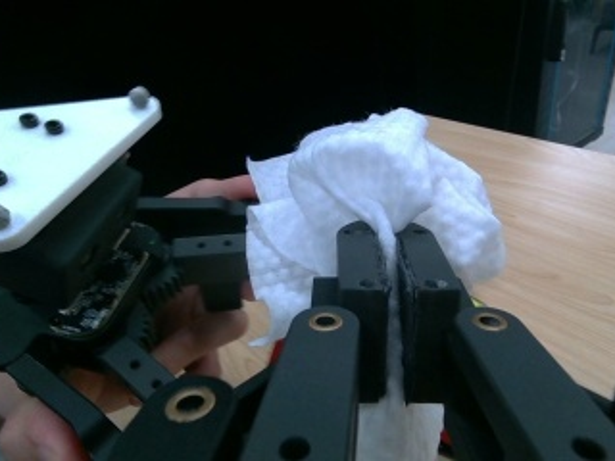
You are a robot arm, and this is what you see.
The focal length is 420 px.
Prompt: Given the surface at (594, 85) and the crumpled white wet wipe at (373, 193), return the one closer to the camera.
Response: crumpled white wet wipe at (373, 193)

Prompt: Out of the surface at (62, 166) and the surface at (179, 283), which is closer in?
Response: surface at (62, 166)

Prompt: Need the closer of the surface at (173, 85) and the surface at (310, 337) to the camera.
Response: surface at (310, 337)

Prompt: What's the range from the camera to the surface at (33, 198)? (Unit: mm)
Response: 104

